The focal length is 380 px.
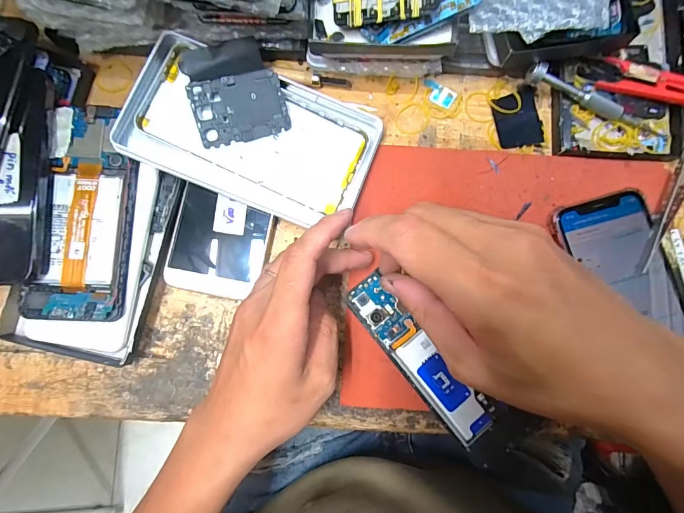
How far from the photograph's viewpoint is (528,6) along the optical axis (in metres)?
0.254

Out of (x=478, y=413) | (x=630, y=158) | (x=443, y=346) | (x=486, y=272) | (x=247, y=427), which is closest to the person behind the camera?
(x=486, y=272)

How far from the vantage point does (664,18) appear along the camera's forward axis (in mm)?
314

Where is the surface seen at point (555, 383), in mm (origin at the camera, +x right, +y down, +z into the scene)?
(88, 52, 155)

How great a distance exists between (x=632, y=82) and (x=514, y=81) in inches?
3.51

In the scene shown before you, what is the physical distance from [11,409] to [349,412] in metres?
0.248

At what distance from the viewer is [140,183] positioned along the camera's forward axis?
0.284 metres

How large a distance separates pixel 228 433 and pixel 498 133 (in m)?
0.296

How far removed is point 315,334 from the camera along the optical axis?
0.805 ft

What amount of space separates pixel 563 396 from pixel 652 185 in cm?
23.9

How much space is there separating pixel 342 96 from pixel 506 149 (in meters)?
0.140

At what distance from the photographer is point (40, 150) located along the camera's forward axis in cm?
27.2

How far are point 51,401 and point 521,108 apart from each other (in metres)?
0.430

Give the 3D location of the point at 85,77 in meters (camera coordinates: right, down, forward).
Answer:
(-0.204, -0.143, 0.302)

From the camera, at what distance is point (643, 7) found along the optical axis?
12.39 inches

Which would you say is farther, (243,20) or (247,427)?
(243,20)

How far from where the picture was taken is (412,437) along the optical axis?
43.4cm

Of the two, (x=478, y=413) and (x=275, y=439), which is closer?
(x=275, y=439)

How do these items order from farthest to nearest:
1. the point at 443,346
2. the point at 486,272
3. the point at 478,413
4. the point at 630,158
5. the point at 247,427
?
the point at 630,158
the point at 478,413
the point at 247,427
the point at 443,346
the point at 486,272

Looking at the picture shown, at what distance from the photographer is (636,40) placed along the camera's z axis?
32.2 cm

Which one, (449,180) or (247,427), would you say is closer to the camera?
(247,427)

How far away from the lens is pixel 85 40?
0.287 m

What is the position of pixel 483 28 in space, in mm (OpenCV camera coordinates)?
(95, -153, 254)
